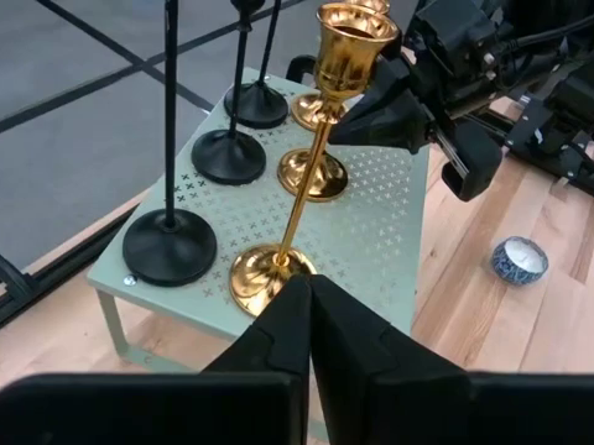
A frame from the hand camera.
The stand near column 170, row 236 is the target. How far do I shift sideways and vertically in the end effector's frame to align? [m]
0.084 m left; 0.049 m down.
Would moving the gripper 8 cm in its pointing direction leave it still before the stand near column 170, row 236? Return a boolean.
True
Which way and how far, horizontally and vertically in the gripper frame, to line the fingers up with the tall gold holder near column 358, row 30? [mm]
20 mm right; 73 mm up.
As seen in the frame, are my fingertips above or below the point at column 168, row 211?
Below.
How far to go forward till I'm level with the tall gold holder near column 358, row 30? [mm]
Approx. 60 mm.
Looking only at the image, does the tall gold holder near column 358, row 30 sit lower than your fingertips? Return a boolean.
False.
